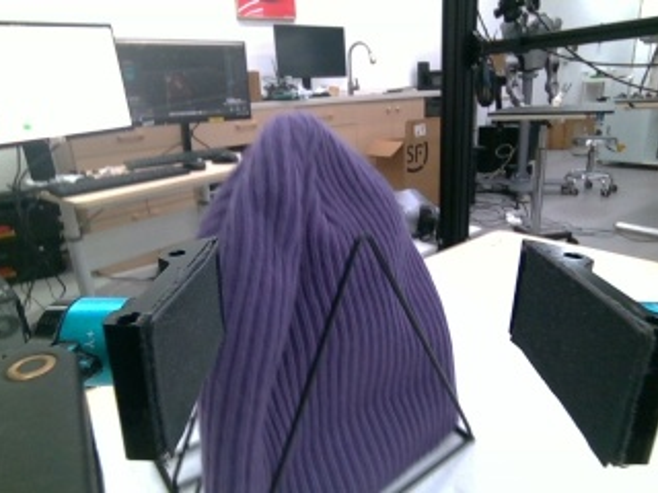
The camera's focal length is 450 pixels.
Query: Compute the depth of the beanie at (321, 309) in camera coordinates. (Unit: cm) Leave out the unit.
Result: 23.1
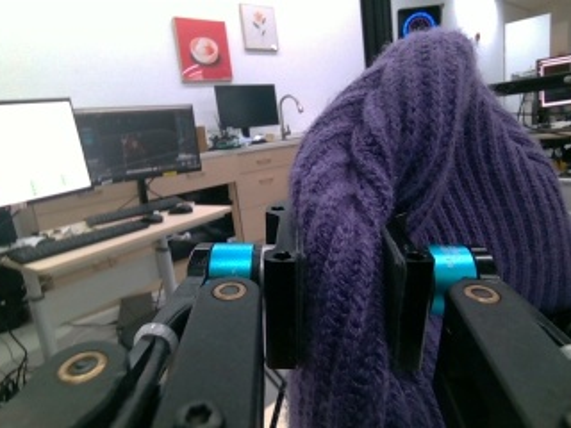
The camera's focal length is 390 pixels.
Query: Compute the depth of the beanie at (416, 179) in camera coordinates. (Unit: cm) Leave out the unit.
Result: 10.9
